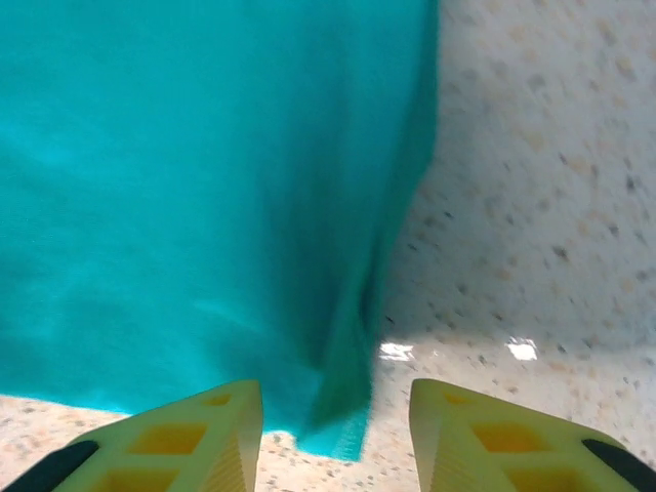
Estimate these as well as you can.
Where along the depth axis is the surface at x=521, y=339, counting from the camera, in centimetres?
11 centimetres
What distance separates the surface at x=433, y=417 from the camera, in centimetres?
7 centimetres
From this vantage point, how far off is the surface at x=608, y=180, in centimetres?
10 centimetres
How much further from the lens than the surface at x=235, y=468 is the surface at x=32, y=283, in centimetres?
6 centimetres
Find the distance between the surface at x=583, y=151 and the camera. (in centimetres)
10 centimetres
